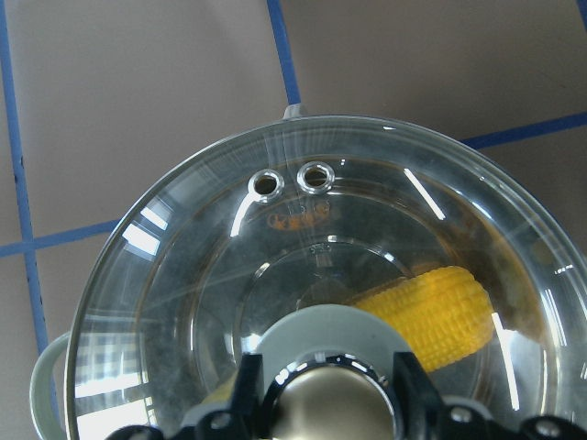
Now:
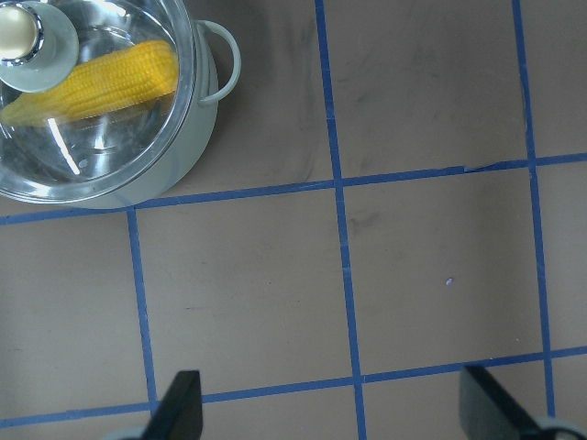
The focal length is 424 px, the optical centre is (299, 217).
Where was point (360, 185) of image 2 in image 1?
out of view
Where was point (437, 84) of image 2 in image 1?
out of view
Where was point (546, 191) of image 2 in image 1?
out of view
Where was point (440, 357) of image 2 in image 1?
out of view
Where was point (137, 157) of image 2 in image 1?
out of view
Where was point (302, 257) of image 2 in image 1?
out of view
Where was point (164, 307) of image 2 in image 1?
out of view
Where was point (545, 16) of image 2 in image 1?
out of view
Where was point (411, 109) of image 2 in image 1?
out of view
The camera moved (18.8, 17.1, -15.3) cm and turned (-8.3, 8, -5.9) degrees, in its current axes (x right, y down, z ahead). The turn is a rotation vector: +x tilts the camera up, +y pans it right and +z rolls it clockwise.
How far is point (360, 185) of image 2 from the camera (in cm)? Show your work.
In image 1: out of view, so can't triangulate
Estimated depth ≈ 50.2 cm
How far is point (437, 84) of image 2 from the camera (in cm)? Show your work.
In image 1: out of view, so can't triangulate
Estimated depth ≈ 50.2 cm
